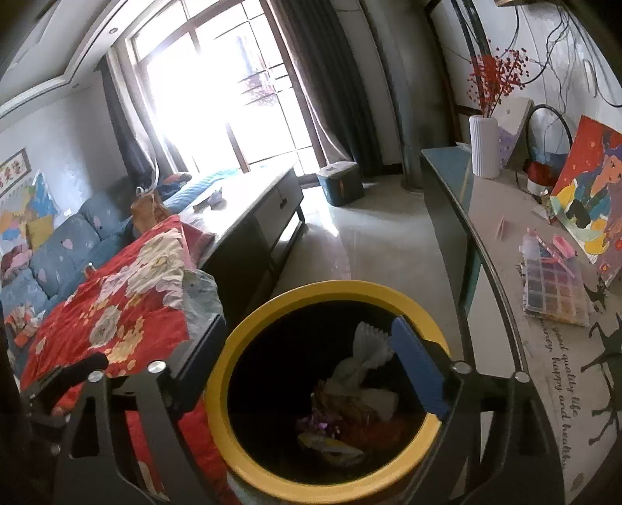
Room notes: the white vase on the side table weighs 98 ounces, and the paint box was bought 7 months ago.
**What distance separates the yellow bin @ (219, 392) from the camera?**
0.231 meters

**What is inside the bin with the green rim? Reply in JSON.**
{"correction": "the bin's rim is yellow, not green", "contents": "crumpled wrappers and plastic rubbish"}

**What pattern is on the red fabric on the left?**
It has a pattern of large flowers in pale and golden colours.

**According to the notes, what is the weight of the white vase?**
The notes say the white vase weighs 98 ounces.

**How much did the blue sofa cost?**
Can't tell from the photo.

